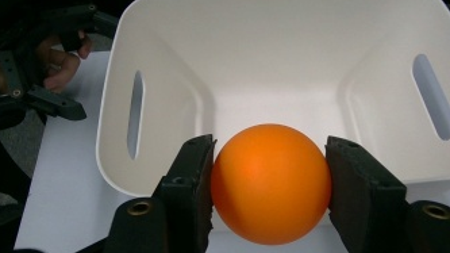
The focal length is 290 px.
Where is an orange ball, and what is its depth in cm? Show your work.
Location: (270, 181)
Opposite edges: (229, 226), (313, 142)
Apparent size = √((313 − 229)² + (226 − 142)²) = 119 px
True size ≈ 3.7 cm
Distance from the camera = focal length × true size ÷ apparent size = 290 × 3.7 ÷ 119 = 9.0 cm
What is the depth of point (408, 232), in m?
0.065
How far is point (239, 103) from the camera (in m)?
0.368
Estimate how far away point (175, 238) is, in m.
0.074
